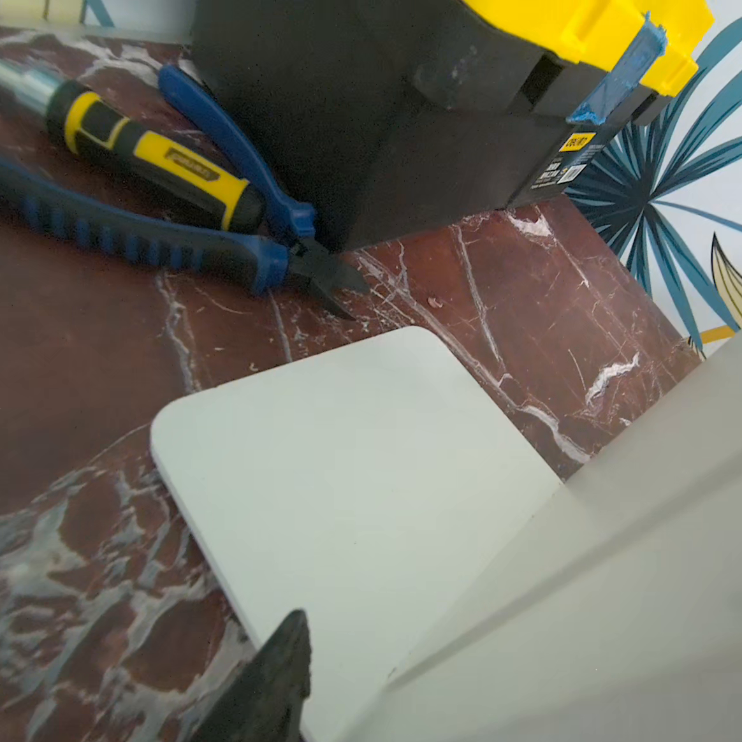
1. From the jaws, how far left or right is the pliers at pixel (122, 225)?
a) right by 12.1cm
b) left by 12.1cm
b
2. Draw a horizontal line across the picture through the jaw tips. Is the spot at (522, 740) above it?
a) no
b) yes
a
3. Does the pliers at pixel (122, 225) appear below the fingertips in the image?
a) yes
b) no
b
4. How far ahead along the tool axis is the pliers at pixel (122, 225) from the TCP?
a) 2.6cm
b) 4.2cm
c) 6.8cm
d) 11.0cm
d
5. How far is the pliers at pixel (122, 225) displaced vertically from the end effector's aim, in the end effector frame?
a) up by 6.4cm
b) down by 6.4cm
a
